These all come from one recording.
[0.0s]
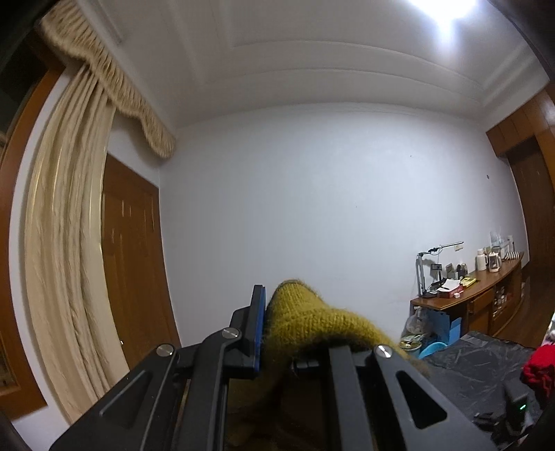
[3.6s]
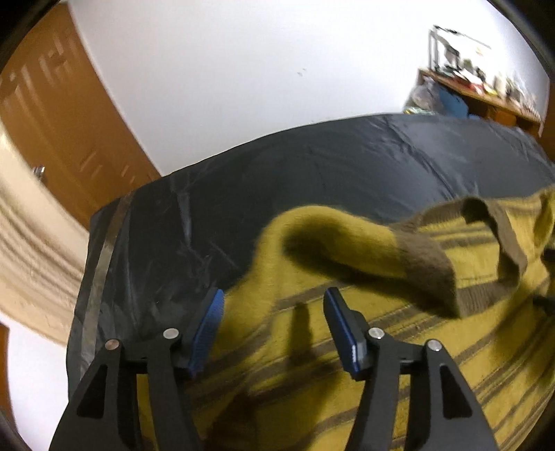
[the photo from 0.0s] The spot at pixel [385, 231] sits one hundred seventy-nine centimetres from the camera.
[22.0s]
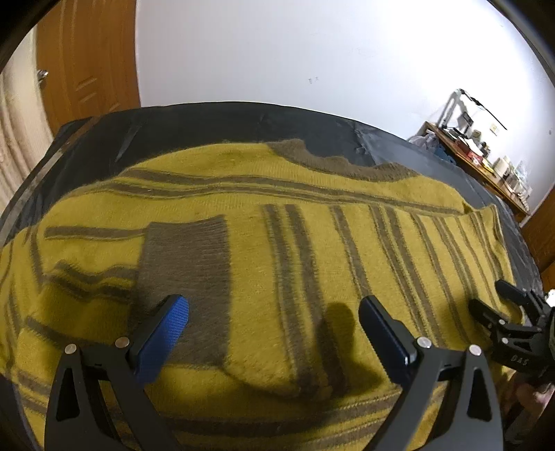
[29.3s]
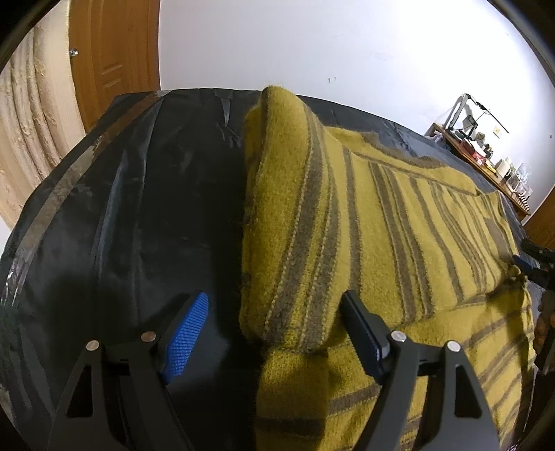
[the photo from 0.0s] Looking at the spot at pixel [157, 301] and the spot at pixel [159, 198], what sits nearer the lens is the spot at pixel [157, 301].
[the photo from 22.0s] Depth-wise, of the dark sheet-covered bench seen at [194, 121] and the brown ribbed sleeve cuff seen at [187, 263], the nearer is the brown ribbed sleeve cuff.
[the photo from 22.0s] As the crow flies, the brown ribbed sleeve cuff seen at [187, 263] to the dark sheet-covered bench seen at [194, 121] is twenty-three centimetres.
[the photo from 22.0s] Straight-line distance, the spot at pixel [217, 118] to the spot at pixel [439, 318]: thirty-four centimetres.
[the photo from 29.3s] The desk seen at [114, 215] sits fifteen centimetres from the camera.
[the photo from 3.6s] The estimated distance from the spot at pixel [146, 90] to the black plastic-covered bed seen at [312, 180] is one hundred forty centimetres.
